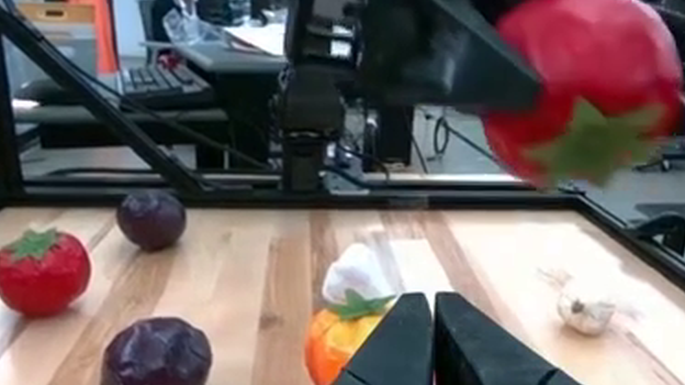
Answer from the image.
**How far is the dark purple foil-skinned ball seen at (157, 356) laterally from where the fingertips are?
a: right by 5.6 inches
b: left by 5.6 inches**
b: left by 5.6 inches

**How far to go forward till I'm level with the dark purple foil-skinned ball seen at (157, 356)?
a: 8.3 inches
b: 4.5 inches**
a: 8.3 inches

**Point the gripper at the dark purple foil-skinned ball seen at (157, 356): going by the camera picture, up or down?
a: up
b: down**
b: down

